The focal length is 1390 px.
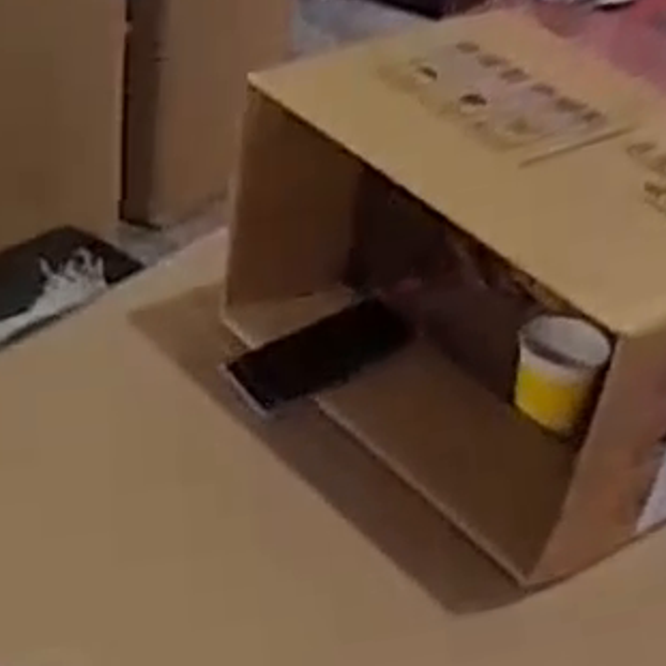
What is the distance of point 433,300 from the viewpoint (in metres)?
1.148

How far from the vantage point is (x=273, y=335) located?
1146 millimetres

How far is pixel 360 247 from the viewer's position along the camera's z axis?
1159mm

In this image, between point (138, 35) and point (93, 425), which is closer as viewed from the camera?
point (93, 425)

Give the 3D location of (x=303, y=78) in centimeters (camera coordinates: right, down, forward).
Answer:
(-2.3, -19.0, 106.6)

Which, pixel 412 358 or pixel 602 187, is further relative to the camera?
pixel 412 358

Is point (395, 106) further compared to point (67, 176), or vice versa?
point (67, 176)

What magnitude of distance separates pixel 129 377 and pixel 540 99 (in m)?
0.387

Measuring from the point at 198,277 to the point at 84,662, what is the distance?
1.090ft

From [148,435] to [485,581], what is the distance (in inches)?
11.89

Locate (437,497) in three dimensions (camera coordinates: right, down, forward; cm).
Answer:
(7.8, 12.3, 104.1)

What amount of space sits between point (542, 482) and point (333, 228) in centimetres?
27.9

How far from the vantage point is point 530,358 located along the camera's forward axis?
1089 millimetres

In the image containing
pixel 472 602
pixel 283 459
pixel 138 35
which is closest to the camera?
pixel 472 602

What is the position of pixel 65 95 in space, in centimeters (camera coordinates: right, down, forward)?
(-40.7, -36.0, 212.9)

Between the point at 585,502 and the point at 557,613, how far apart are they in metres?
0.078

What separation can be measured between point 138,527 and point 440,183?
1.171 feet

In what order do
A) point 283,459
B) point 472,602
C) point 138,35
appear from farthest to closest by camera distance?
point 138,35 → point 283,459 → point 472,602

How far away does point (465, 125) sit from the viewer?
1.037 metres

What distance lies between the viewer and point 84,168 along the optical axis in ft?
6.991

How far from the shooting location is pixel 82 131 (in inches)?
83.61

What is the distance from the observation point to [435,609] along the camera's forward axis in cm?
98.5

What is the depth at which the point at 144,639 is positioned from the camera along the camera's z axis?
1.075m
